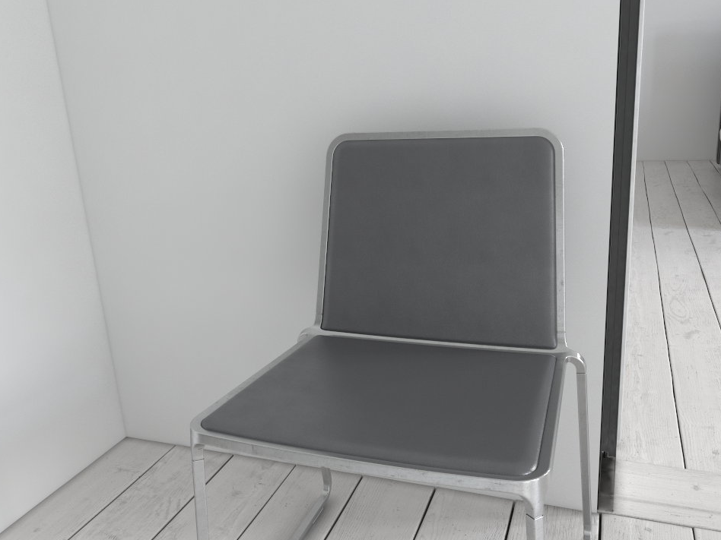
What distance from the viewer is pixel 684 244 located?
10.6ft

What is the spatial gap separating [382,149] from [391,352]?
1.18ft

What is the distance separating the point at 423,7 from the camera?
1.22m

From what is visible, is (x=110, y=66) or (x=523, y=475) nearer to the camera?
(x=523, y=475)

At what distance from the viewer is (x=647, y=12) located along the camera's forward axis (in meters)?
5.43

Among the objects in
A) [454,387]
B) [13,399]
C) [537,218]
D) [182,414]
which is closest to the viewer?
[454,387]

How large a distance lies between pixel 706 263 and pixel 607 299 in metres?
1.82

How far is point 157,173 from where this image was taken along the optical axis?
1.53 metres

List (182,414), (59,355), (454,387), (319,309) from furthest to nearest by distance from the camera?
(182,414)
(59,355)
(319,309)
(454,387)

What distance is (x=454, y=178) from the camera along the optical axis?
1.15 m

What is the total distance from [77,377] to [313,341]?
754 millimetres

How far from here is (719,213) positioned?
3.78m

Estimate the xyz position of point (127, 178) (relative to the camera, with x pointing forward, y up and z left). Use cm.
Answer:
(156, 21, 54)

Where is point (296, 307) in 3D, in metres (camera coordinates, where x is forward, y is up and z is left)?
(1.50, -0.08, 0.14)

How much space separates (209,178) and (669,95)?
16.9 ft

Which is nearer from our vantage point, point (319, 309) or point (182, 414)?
point (319, 309)

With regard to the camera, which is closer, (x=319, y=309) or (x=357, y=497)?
(x=319, y=309)

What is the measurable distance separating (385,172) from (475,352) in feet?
1.16

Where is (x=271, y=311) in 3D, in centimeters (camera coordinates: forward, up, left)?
(153, -9, 20)

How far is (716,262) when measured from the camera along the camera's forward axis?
9.61 feet

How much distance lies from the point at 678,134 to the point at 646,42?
2.63 ft

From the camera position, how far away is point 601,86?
45.4 inches

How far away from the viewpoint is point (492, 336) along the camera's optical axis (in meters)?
1.14
